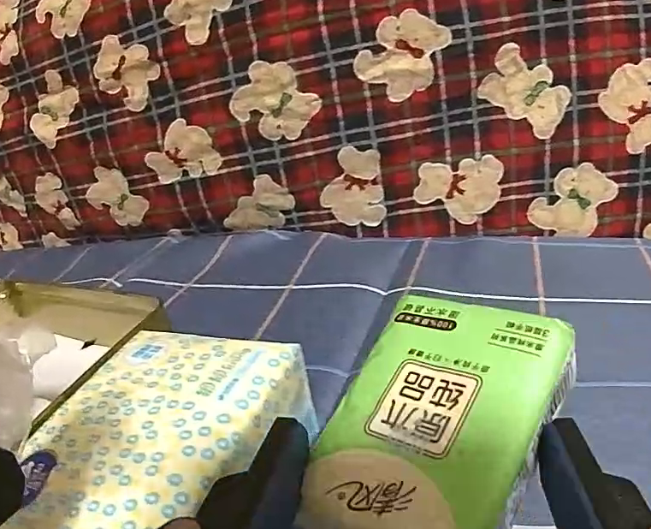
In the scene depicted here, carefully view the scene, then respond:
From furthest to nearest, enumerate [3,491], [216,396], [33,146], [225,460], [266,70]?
1. [33,146]
2. [266,70]
3. [216,396]
4. [225,460]
5. [3,491]

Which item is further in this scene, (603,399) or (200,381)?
(603,399)

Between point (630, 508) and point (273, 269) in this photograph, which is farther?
point (273, 269)

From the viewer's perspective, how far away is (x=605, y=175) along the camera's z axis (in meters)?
0.38

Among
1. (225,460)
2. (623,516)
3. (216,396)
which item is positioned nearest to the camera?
(623,516)

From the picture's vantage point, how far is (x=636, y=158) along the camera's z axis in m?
0.37

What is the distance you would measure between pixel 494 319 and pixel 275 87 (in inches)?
13.41

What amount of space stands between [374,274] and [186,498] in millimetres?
258

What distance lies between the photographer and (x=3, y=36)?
44.2cm

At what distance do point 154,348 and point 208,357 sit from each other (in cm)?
3.2

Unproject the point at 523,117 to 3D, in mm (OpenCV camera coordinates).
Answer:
(153, -119, 384)

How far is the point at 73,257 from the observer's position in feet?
1.72

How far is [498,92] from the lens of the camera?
38.2 centimetres

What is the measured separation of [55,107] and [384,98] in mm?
333

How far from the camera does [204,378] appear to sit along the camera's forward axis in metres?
0.20

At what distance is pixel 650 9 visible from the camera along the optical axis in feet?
1.03

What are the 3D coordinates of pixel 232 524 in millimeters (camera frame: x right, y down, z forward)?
(-17, 43, 81)

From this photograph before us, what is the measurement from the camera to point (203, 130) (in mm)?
444

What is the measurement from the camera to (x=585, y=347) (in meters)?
0.27

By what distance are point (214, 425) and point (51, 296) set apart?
0.757 ft

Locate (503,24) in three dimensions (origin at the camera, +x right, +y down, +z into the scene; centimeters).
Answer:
(12.6, -18.3, 35.0)

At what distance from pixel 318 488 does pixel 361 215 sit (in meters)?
0.37

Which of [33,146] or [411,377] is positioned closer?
[411,377]
